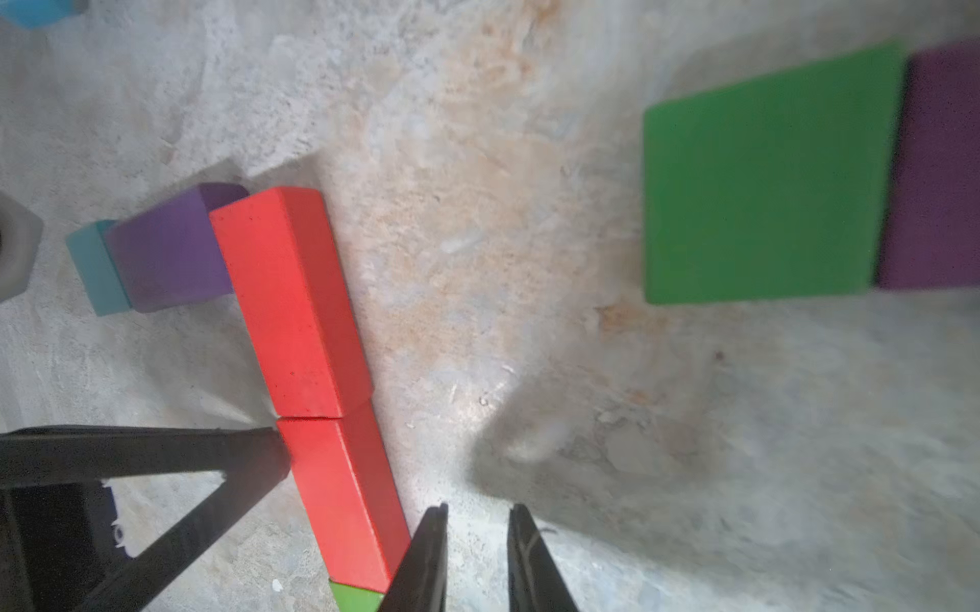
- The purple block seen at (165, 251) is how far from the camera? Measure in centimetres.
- 11.1cm.
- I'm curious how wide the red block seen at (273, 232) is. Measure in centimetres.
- 3.1cm.
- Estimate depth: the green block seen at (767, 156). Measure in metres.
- 0.050m.
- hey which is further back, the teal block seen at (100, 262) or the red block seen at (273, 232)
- The teal block.
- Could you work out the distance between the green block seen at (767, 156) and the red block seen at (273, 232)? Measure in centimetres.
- 10.4cm.
